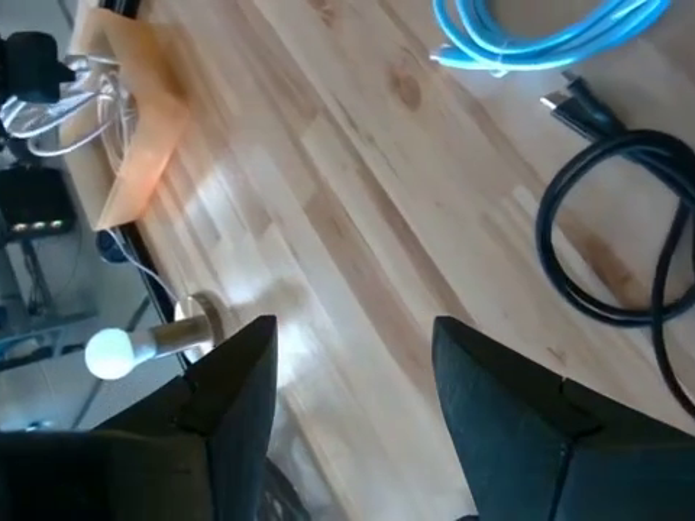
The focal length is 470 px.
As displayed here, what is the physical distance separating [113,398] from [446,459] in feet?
10.794

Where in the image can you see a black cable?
(634, 238)

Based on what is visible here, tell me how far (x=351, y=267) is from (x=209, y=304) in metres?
0.258

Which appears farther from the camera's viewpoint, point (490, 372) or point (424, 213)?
point (424, 213)

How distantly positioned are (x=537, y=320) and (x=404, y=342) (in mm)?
114

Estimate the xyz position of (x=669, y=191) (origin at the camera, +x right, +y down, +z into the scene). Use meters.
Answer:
(0.171, -0.037, 0.262)

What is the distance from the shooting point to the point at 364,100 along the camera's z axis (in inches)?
15.17

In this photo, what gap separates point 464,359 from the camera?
0.087m

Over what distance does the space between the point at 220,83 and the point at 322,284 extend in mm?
255

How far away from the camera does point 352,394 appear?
449 mm

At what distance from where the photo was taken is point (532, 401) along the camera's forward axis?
69 mm

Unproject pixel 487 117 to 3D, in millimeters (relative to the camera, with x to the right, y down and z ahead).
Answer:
(92, -95, 320)

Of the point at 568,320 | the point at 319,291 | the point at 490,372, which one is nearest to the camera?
the point at 490,372

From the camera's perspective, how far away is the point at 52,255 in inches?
134.91

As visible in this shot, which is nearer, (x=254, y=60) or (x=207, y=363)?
(x=207, y=363)

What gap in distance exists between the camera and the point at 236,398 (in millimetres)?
70

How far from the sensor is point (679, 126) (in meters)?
0.254

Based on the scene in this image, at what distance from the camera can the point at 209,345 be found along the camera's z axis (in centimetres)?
58.9
